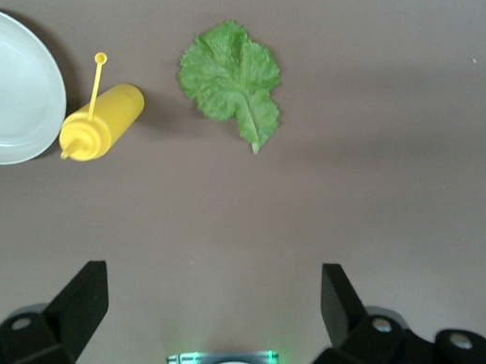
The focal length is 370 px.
Q: Would 'it's to the left of the yellow plastic squeeze bottle located at (92, 128)' be a correct hint for locating the lettuce leaf in this photo?
Options: yes | no
A: no
Q: If you cut the photo in half but wanted to keep the yellow plastic squeeze bottle located at (92, 128), which half would you throw away, right or left?
Options: right | left
A: right
